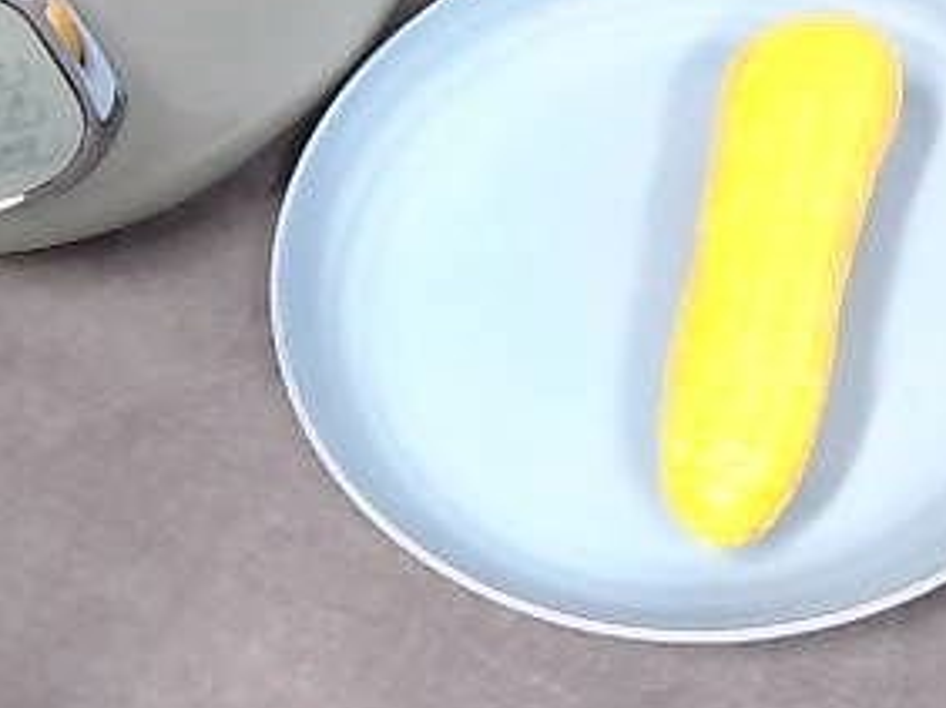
Question: How wide is the corn at x=773, y=276, so I know how far to open the claw? Tell me briefly.
Answer: Best guess: 34 millimetres.

Question: What's the depth of the plate at x=464, y=276 in this frame? Tell me briefly.
Answer: 387 millimetres.

Question: From where this photo was taken, how far away is the corn at x=773, y=276? Tell me briefly.
Answer: 334 millimetres or so.

